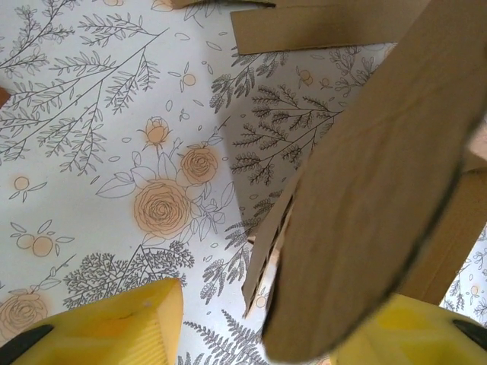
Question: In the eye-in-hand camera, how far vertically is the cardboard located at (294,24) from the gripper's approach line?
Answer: up 8.4 centimetres

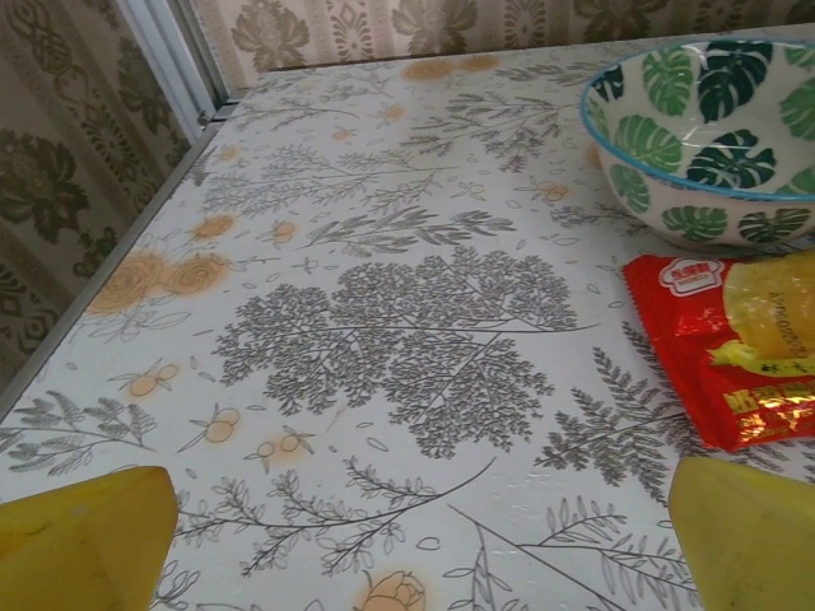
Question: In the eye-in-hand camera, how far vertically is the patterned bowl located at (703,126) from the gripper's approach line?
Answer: up 4.6 centimetres

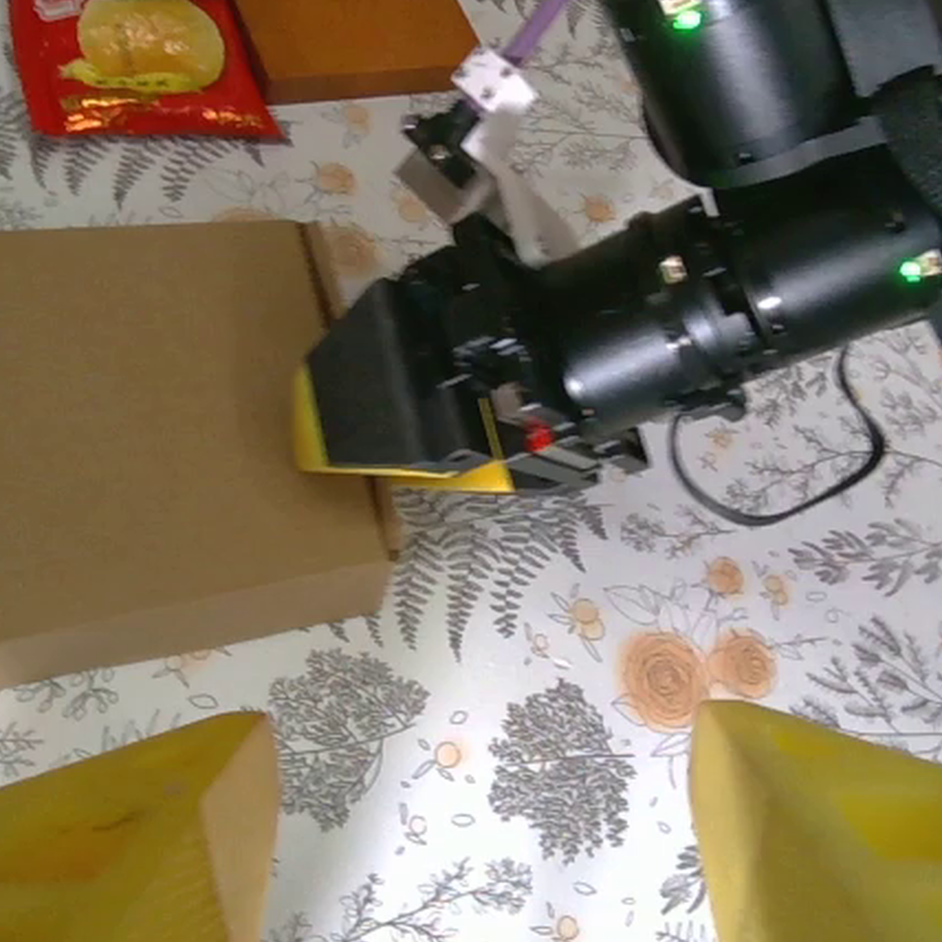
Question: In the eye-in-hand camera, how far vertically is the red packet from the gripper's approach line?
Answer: up 5.5 centimetres

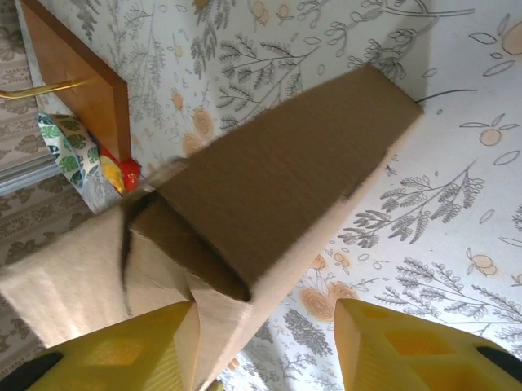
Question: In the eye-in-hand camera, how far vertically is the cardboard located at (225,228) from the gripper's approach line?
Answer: up 2.9 centimetres

